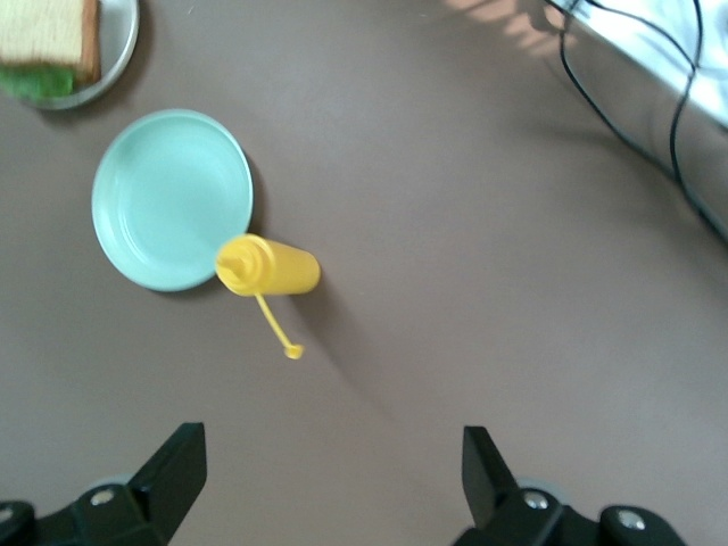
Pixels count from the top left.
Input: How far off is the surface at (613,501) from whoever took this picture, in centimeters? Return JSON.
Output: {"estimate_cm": 41.2}
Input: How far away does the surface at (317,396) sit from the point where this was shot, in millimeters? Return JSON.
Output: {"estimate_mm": 470}
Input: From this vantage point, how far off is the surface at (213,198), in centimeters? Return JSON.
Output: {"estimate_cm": 49.7}
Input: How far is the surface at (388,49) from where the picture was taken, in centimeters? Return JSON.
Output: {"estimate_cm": 47.1}
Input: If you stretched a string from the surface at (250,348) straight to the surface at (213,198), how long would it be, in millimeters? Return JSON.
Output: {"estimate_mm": 174}
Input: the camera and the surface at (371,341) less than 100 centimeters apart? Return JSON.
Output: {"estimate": true}
